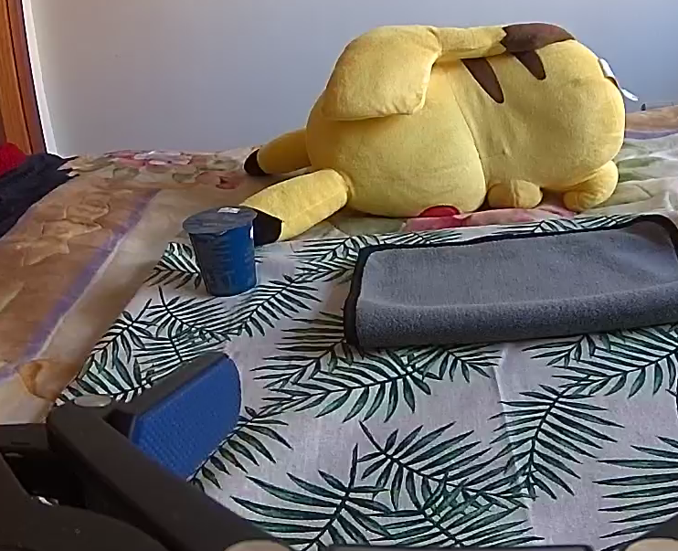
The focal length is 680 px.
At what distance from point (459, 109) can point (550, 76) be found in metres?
0.115

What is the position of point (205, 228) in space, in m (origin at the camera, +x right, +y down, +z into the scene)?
(-0.119, -0.039, 0.595)

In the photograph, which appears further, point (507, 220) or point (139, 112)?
point (139, 112)

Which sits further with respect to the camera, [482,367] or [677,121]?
[677,121]

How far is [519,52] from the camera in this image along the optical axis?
29.78 inches

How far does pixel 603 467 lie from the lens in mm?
349

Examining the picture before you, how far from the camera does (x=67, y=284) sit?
0.670 m

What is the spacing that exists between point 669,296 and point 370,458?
25.3 centimetres

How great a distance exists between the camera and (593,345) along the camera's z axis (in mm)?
460

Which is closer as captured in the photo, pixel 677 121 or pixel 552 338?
pixel 552 338

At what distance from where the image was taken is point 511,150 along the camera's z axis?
0.758 meters

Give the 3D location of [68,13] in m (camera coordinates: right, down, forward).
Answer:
(-0.823, -0.732, 1.785)

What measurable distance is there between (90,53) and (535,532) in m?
1.893

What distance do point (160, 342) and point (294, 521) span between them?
242 mm

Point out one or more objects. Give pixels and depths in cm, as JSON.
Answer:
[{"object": "palm-leaf sheet", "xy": [439, 446], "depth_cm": 39.1}]

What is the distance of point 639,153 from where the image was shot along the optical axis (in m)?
0.888

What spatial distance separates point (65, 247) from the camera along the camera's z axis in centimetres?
73.7

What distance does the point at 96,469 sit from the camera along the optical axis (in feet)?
0.268
